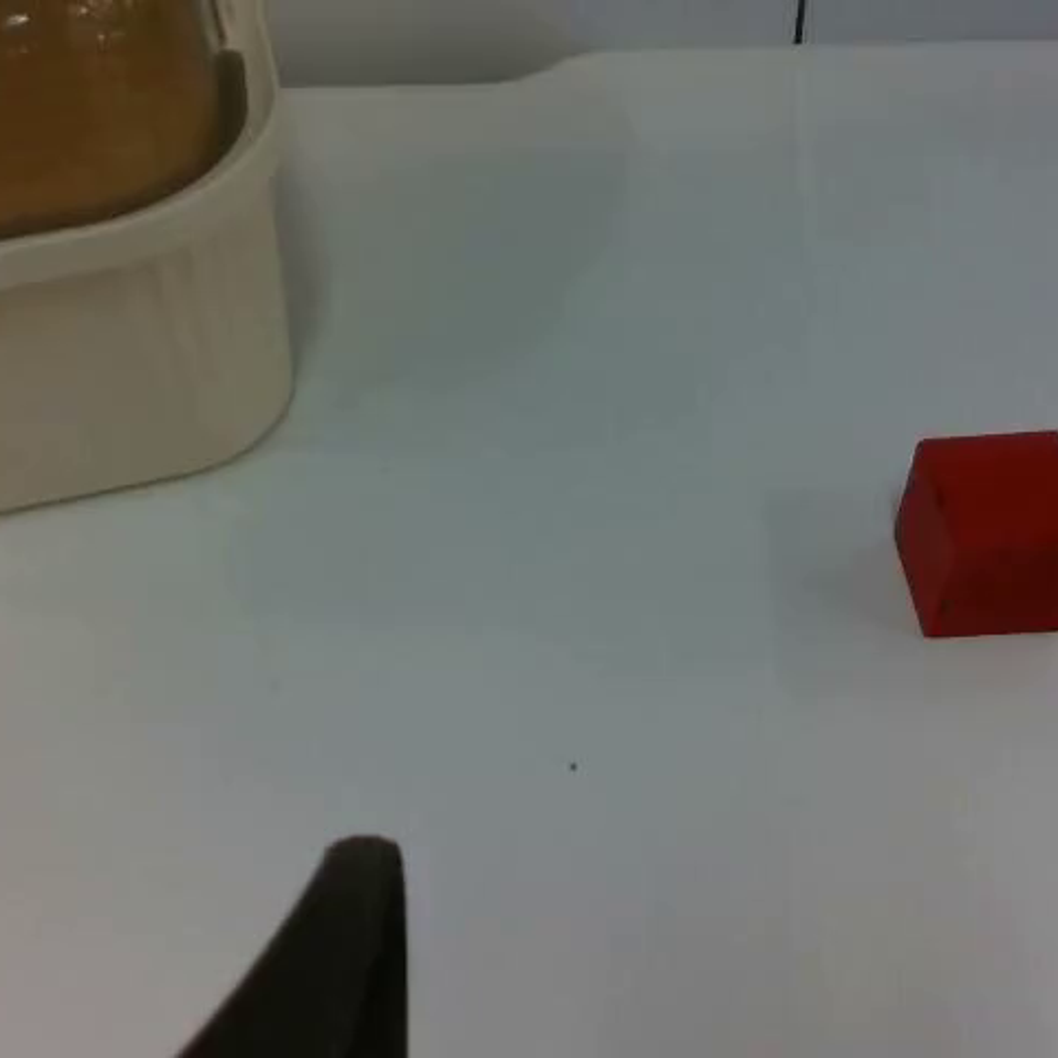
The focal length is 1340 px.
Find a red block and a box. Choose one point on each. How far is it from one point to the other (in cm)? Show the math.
Red block: at (999, 534), depth ≈ 44.8 cm
Box: at (25, 389), depth ≈ 49.5 cm
Offset in the image plane ≈ 34.2 cm
Depth offset = 49.5 - 44.8 = 4.7 cm
Total distance = √(offset in the image plane² + depth offset²) = √(34.2² + 4.7²) = 34.5 cm
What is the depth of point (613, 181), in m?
0.68
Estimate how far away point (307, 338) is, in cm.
61.5
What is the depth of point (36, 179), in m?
0.44
